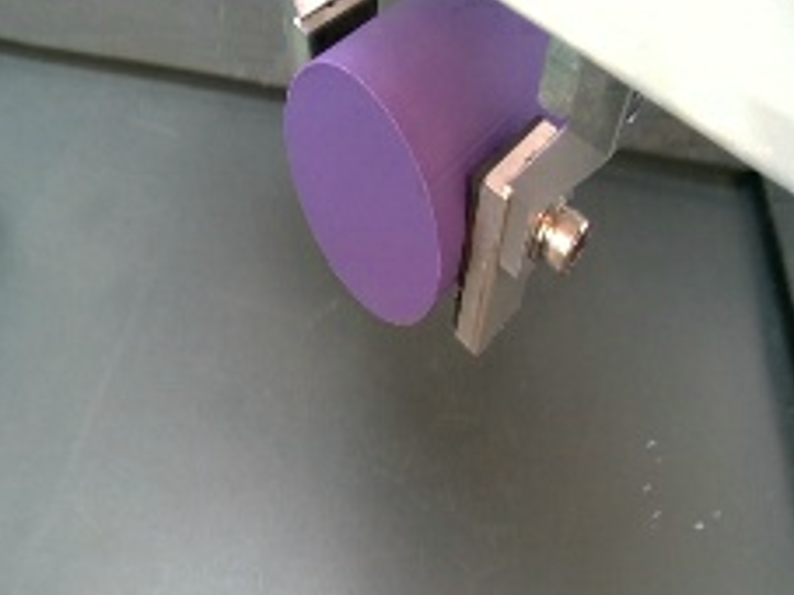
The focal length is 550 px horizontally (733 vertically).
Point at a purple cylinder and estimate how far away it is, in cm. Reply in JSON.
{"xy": [390, 131], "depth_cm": 11.0}
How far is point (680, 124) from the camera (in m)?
0.238
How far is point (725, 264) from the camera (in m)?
0.225
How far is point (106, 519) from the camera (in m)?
0.174
